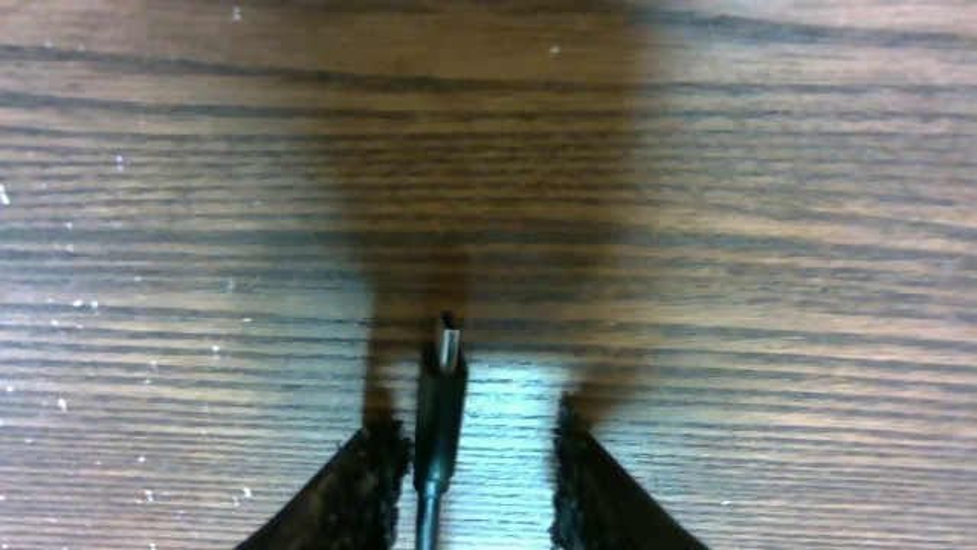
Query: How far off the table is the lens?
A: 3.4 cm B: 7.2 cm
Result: B
